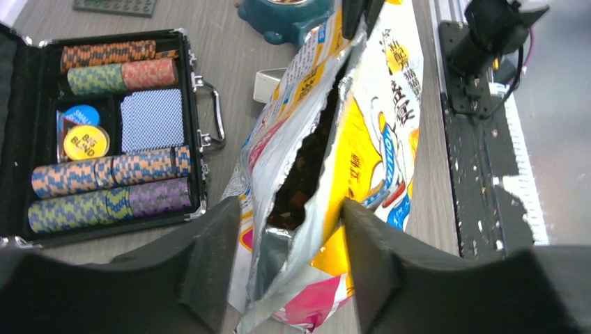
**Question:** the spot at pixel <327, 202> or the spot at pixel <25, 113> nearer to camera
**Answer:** spot at pixel <327, 202>

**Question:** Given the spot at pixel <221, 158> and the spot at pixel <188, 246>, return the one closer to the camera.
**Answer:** spot at pixel <188, 246>

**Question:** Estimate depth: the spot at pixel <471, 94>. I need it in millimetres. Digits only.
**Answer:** 491

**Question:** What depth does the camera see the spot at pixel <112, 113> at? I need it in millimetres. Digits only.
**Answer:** 416

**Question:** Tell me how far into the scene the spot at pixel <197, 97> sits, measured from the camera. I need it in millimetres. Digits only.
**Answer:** 457

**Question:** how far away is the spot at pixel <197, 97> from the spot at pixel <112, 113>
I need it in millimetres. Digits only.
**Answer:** 118

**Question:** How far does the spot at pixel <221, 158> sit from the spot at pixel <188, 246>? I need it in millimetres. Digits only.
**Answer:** 349

